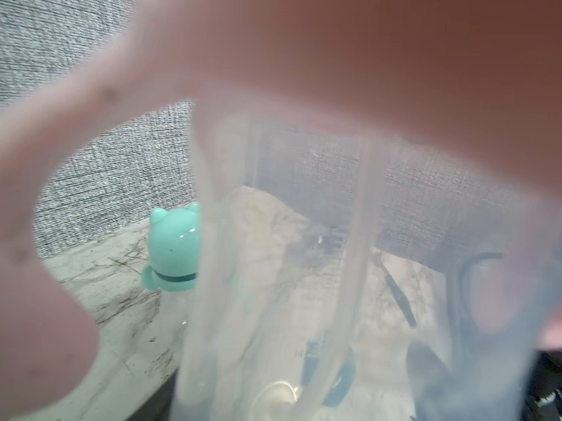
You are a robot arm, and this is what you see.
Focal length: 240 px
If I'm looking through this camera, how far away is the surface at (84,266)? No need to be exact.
0.42 m
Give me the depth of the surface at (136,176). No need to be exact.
0.57 m
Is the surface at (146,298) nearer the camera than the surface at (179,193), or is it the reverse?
The surface at (146,298)
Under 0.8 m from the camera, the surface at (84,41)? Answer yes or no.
Yes
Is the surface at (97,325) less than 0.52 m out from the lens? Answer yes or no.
Yes
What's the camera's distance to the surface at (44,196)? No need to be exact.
0.45 m
